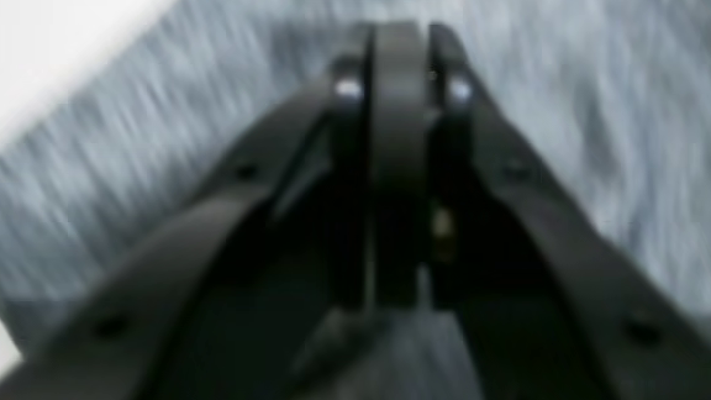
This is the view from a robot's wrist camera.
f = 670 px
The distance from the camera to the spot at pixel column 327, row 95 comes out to 0.102 meters.
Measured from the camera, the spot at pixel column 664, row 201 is 0.149 meters away.
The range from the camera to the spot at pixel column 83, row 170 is 0.157 meters.
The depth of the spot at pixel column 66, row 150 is 0.157 meters.
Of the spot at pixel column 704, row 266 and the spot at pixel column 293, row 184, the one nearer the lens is the spot at pixel column 293, row 184.
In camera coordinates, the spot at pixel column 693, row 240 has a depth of 0.149 meters.
